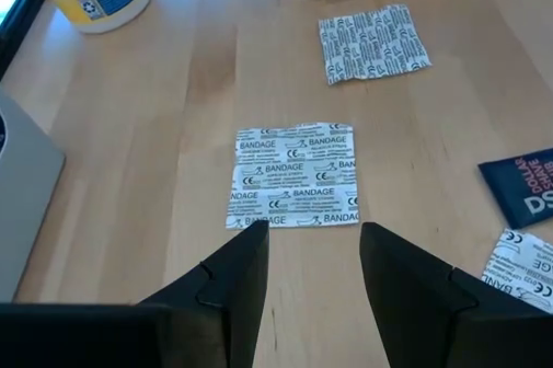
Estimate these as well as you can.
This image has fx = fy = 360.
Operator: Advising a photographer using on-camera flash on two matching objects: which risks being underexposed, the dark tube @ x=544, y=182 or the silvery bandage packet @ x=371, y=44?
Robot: the silvery bandage packet
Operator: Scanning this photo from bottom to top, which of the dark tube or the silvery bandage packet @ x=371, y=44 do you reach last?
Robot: the silvery bandage packet
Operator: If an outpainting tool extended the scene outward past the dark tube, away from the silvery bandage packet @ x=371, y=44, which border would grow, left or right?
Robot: right
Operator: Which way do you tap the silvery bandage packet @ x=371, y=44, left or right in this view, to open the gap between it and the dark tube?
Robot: left
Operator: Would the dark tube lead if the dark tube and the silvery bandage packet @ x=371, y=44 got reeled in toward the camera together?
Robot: yes
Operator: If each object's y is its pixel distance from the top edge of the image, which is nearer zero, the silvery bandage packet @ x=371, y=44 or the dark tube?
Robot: the silvery bandage packet
